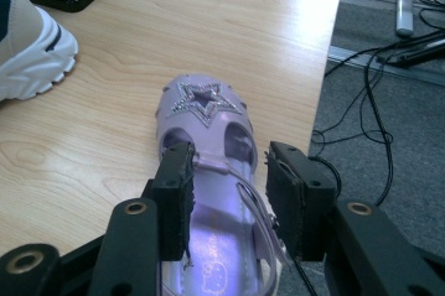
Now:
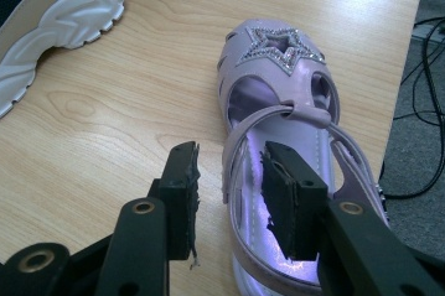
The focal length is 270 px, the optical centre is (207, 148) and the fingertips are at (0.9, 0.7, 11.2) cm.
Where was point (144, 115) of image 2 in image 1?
[92, 161]
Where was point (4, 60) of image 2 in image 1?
out of view
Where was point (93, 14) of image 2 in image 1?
[44, 68]
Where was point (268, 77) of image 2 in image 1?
[190, 129]
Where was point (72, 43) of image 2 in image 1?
[24, 95]
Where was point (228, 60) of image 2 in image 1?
[162, 112]
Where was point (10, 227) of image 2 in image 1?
out of view
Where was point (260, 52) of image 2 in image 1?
[186, 106]
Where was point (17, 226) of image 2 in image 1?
out of view
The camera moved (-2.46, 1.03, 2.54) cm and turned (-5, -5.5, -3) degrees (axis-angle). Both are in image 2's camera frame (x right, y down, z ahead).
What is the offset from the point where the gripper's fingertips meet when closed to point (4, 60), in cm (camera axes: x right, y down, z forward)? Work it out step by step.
Match in image 1: out of view, so can't triangulate
Depth ~ 18.8 cm
Right of the camera ~ -14.3 cm
Down from the camera ~ -6.2 cm
Offset = (right, down, depth) - fingertips = (-14.3, -6.2, 18.8) - (0.9, 0.7, 11.2) = (-15.2, -6.9, 7.6) cm
Between the fingers? no
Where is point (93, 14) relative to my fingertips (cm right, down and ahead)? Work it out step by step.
Match in image 1: (44, 68)
Lens distortion: small
With the camera's turn undone = (44, 68) rotated by (5, 5.5, 3) degrees = (78, 39)
Parallax in y = 39 - 14 = 25 px
Pixels from centre = 39 - 148 = -109 px
Depth = (focal length * move down - pixels from centre * move ahead) / parallax = (270 * 1.03 - (-109) * 2.54) / 25 = (278.1 - (-276.86)) / 25 = 554.96 / 25 = 22.2 cm
Right of the camera = (x - centre x) * depth / focal length = (93 - 207) * 22.2 / 270 = -9.4 cm
Down from the camera = (y - centre y) * depth / focal length = (14 - 148) * 22.2 / 270 = -11.0 cm
Offset = (right, down, depth) - fingertips = (-9.4, -11.0, 22.2) - (0.9, 0.7, 11.2) = (-10.3, -11.7, 11.0) cm
Between the fingers? no
